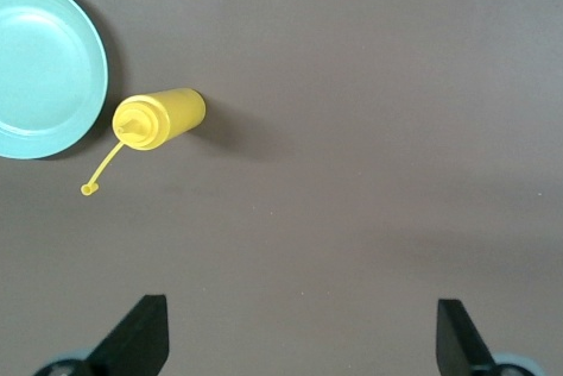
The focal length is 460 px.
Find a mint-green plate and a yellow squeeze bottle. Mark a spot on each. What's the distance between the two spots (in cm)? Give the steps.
Mint-green plate: pixel (20, 68), depth ≈ 50.9 cm
Yellow squeeze bottle: pixel (159, 118), depth ≈ 39.7 cm
Difference in the image plane ≈ 20.9 cm
Depth difference = 50.9 - 39.7 = 11.2 cm
Straight-line distance = √(difference in the image plane² + depth difference²) = √(20.9² + 11.2²) = 23.7 cm
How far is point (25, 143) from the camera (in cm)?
51.4
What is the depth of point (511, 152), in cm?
54.3
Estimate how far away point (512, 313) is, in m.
0.580
